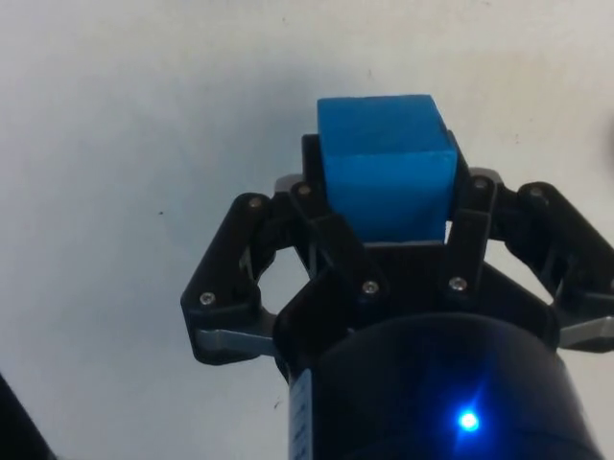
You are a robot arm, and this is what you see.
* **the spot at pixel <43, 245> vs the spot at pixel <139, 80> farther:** The spot at pixel <43, 245>
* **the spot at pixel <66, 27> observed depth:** 326 mm
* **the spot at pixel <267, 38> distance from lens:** 331 mm
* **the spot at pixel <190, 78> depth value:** 344 mm
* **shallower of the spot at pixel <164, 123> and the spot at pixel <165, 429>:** The spot at pixel <164, 123>
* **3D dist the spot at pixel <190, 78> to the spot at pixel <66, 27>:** 71 mm
